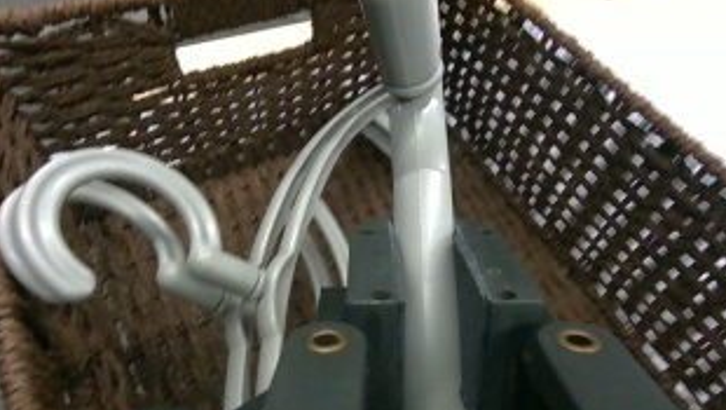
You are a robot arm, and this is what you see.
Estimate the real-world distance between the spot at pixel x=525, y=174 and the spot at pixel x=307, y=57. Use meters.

0.152 meters

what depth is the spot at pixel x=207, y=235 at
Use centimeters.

17.8 centimeters

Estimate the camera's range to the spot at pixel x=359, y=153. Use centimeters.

34.6 centimeters

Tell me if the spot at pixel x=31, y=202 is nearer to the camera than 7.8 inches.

yep

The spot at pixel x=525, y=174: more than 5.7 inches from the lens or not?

yep

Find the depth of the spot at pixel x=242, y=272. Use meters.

0.185 meters

